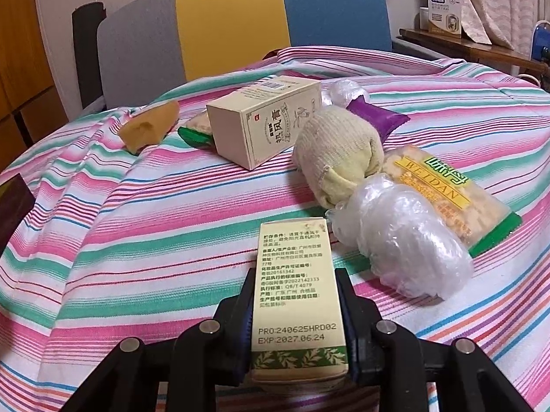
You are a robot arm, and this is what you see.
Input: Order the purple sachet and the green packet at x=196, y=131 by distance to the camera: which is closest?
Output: It's the purple sachet.
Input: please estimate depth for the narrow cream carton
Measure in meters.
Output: 0.092 meters, roughly.
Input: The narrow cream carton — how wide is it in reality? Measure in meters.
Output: Around 0.030 meters, I'd say.
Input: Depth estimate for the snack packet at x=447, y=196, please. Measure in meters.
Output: I'd estimate 0.139 meters.
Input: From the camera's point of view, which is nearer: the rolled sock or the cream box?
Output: Going with the rolled sock.
